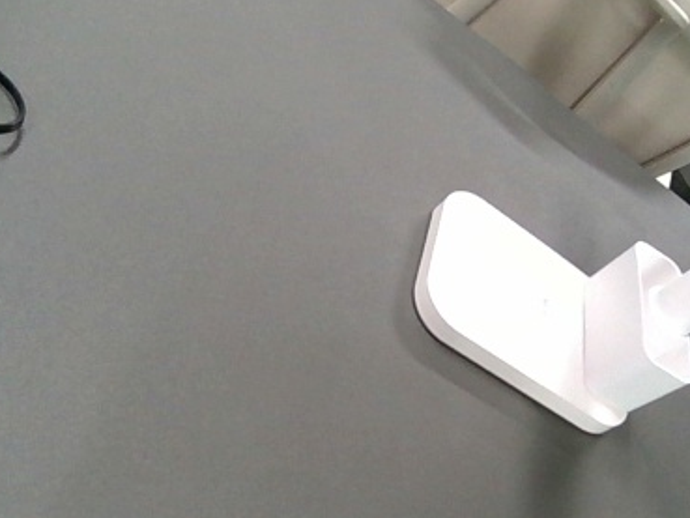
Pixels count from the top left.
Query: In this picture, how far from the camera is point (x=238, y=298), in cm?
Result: 35.4 centimeters
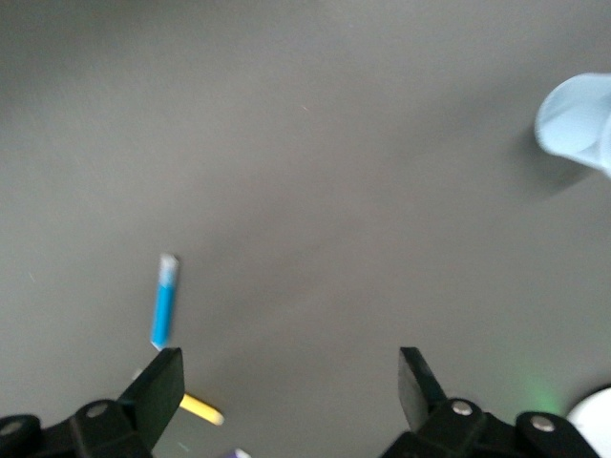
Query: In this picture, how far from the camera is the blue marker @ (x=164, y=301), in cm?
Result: 44.3 centimeters
